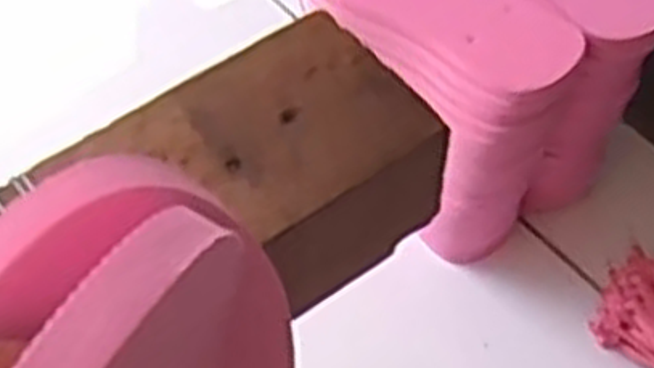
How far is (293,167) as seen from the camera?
0.275 meters

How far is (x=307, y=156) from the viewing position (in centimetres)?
27.6

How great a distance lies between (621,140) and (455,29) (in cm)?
26.7

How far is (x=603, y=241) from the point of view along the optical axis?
35.82 inches

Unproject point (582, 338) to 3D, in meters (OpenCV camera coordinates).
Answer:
(0.197, 0.119, 0.875)

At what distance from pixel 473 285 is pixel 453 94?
21.3 cm

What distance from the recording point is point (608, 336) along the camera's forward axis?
83.6cm

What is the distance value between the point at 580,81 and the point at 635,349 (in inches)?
8.18

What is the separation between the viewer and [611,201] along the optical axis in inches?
36.62

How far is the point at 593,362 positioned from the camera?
86.8cm

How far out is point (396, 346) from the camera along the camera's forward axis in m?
0.888

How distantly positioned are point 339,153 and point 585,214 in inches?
26.91

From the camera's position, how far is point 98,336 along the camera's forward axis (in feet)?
0.569

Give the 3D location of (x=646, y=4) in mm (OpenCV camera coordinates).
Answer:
(212, -119, 749)

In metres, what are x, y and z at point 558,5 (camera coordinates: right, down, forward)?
(0.155, -0.119, 0.755)

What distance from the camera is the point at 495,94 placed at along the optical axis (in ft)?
2.400
